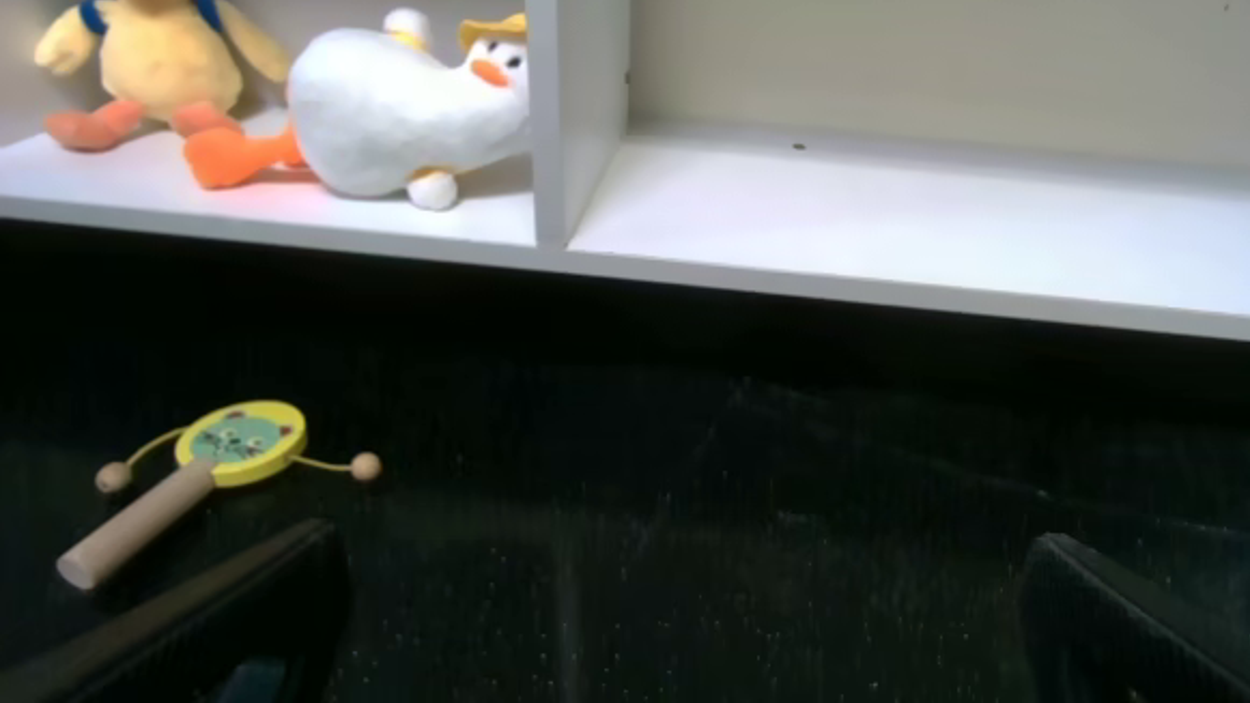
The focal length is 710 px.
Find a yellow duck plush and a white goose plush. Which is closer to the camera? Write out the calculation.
Yellow duck plush: at (168, 72), depth ≈ 38.1 cm
White goose plush: at (403, 121), depth ≈ 32.1 cm
Depths: 32.1 < 38.1
Closer: white goose plush
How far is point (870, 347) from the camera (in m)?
0.42
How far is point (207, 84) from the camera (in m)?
0.39
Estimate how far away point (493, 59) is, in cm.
32.9
